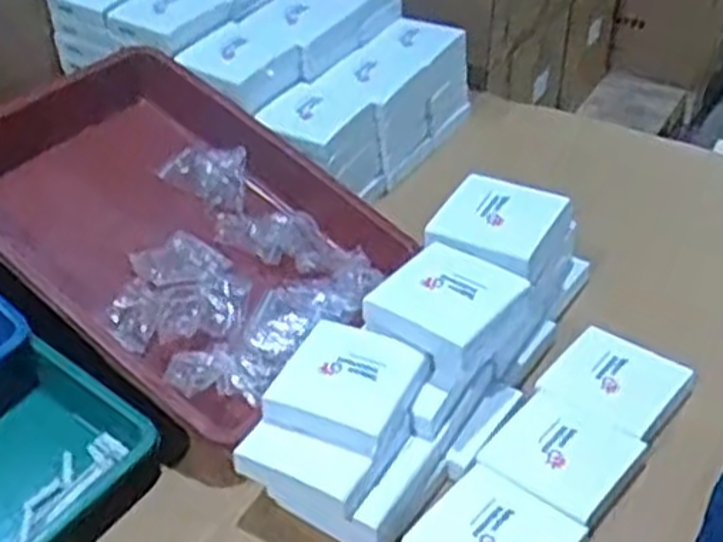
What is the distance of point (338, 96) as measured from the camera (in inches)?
33.77

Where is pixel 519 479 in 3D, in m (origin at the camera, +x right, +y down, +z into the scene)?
(0.106, 0.140, 0.624)

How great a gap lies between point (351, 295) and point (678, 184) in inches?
16.83

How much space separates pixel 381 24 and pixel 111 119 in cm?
28.4

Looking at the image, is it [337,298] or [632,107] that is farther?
[632,107]

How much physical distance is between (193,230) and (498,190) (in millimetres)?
255

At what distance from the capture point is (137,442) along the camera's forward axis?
0.648m

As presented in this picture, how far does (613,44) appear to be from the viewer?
2.176 metres

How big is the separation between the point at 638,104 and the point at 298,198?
5.312ft

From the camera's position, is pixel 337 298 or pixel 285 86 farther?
pixel 285 86

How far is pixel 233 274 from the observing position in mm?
756

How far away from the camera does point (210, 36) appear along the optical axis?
85.2cm

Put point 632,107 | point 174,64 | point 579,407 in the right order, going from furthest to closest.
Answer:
point 632,107 → point 174,64 → point 579,407

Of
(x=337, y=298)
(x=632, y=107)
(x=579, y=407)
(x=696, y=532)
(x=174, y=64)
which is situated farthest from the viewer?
(x=632, y=107)

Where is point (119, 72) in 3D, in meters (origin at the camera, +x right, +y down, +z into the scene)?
(-0.219, -0.180, 0.827)

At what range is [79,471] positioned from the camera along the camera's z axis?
2.116 feet

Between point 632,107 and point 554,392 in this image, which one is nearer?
point 554,392

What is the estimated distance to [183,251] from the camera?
0.755 metres

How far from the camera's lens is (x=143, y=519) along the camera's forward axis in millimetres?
630

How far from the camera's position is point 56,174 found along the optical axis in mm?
758

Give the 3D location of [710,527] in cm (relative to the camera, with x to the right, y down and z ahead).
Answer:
(21.6, 15.8, 58.1)

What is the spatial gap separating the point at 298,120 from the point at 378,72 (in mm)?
110

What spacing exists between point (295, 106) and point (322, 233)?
12.5 cm
